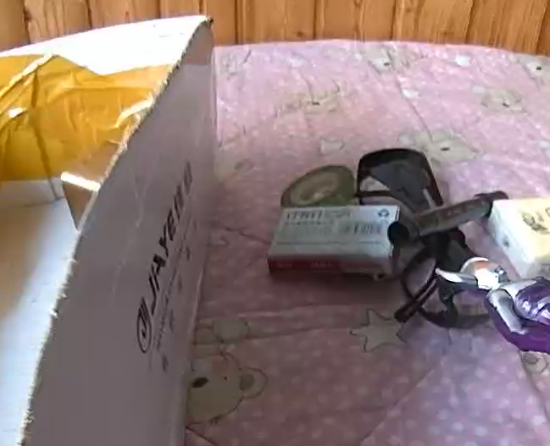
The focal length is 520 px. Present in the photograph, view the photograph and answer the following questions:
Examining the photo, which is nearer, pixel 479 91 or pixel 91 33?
pixel 91 33

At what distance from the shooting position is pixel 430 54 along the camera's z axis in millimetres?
561

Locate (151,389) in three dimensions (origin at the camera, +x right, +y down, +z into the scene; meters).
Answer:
(-0.044, 0.055, 0.172)

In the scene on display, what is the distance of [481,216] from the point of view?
0.299 metres

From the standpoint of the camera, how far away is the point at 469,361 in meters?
0.233

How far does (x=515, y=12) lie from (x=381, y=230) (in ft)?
1.479

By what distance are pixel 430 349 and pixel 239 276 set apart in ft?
0.371

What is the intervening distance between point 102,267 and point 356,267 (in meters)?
0.163

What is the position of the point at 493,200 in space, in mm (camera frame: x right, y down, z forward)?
(133, -17, 306)

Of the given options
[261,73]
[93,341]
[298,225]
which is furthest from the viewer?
[261,73]

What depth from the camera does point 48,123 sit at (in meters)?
0.334

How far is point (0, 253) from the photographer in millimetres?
330

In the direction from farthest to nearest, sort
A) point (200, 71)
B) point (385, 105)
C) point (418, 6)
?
point (418, 6), point (385, 105), point (200, 71)

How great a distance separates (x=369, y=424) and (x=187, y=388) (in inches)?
3.38

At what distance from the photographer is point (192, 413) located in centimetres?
22.4

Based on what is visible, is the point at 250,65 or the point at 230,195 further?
the point at 250,65

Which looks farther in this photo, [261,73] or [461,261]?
[261,73]

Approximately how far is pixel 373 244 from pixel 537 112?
0.980 feet

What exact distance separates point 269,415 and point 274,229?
112 mm

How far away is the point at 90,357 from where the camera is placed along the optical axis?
12.5cm

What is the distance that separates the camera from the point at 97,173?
0.999 ft

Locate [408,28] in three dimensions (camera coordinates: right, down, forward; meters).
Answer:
(0.145, -0.241, 0.590)

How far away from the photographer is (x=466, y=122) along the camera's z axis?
0.432 metres
